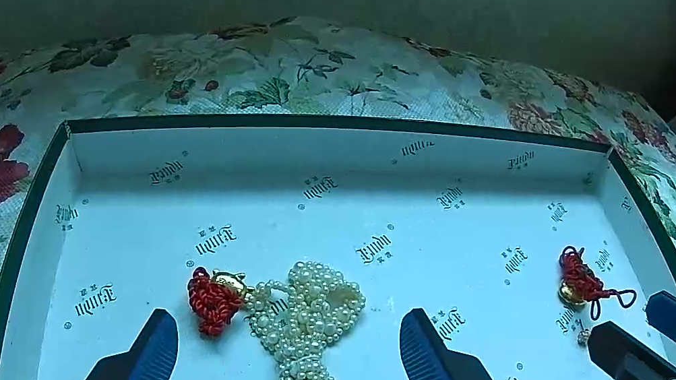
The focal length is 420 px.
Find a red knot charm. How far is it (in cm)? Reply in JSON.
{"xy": [213, 298], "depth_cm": 15.2}
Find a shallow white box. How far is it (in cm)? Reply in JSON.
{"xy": [102, 176], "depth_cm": 19.5}
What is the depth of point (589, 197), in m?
0.23
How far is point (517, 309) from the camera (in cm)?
17.3
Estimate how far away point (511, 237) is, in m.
0.20
